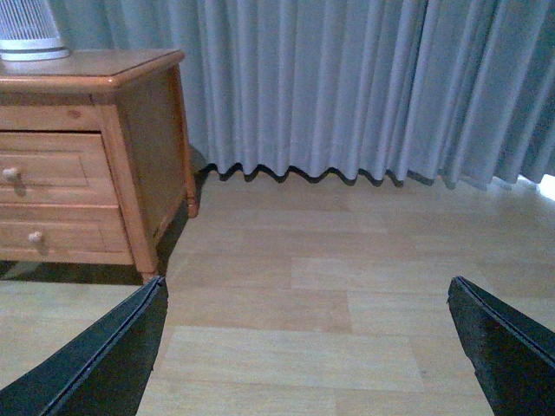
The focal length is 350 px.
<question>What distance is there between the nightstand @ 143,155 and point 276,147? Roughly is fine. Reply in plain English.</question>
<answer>approx 23 in</answer>
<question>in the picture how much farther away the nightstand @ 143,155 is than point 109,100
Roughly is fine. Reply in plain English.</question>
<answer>Depth difference is 5 in.</answer>
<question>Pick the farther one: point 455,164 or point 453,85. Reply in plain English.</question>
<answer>Point 455,164.</answer>
